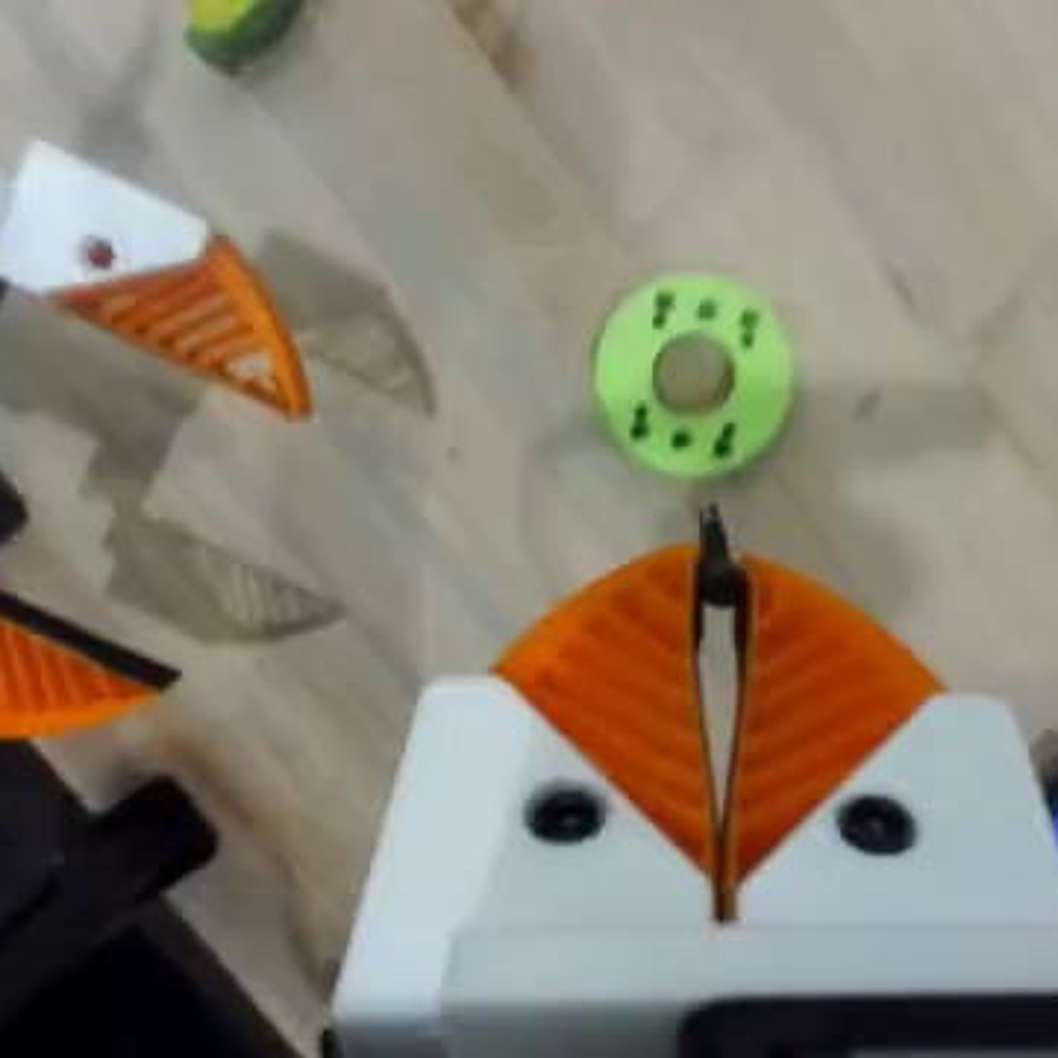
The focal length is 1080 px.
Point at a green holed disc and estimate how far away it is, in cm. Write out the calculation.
Location: (692, 342)
Edges: (693, 274), (693, 480)
Apparent size = 480 − 274 = 206 px
True size ≈ 9.2 cm
Distance = focal length × true size / apparent size = 1080 × 9.2 / 206 = 48.2 cm
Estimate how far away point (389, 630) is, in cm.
51.0
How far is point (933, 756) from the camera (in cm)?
12.8
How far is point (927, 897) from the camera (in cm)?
10.8
